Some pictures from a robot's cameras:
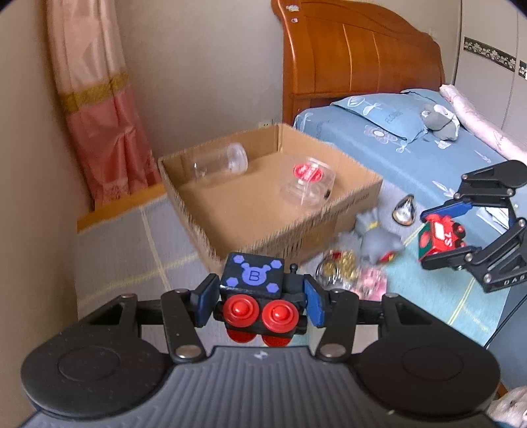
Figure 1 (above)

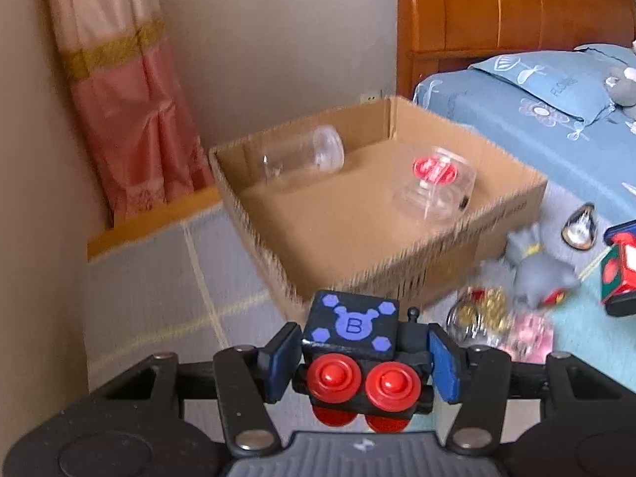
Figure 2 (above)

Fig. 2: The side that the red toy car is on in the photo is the right.
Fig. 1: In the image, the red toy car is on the right.
